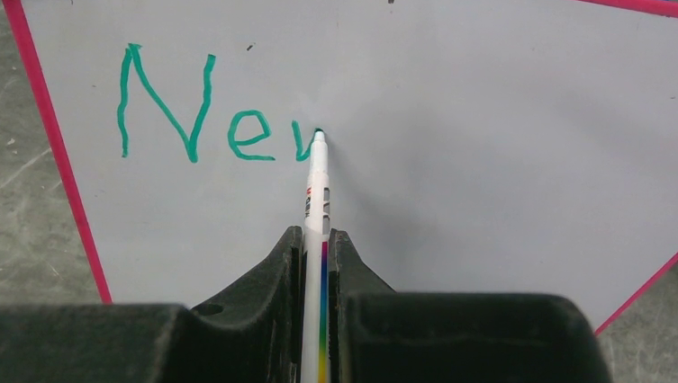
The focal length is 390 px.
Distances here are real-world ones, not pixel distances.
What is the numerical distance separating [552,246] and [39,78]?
0.989 ft

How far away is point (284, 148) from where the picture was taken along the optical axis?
0.192 m

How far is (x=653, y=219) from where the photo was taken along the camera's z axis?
0.259 m

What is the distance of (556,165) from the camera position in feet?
0.715

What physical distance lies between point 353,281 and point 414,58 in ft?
0.367

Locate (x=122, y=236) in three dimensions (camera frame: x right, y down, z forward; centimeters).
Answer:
(-12.4, 2.6, 22.2)

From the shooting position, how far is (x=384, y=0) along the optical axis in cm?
15.2

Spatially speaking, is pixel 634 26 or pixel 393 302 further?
pixel 634 26

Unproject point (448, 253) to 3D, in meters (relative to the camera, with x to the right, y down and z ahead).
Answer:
(0.072, 0.041, 0.259)

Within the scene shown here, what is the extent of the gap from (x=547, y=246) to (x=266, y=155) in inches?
7.86

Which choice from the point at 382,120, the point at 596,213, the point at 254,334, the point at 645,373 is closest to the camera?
the point at 254,334

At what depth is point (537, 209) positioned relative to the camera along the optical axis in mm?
239

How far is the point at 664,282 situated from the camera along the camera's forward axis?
465 mm

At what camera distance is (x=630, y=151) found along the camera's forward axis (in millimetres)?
218

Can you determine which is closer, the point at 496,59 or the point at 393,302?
the point at 393,302

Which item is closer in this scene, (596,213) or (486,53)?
(486,53)

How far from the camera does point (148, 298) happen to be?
263 mm

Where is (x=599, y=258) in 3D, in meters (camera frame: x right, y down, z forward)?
(0.188, 0.048, 0.281)

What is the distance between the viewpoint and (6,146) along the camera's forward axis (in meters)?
0.334

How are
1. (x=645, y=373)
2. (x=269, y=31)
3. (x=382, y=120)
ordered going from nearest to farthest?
(x=269, y=31)
(x=382, y=120)
(x=645, y=373)

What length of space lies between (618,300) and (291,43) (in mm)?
337

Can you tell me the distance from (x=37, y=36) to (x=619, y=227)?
1.100ft

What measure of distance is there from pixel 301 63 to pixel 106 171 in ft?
0.368
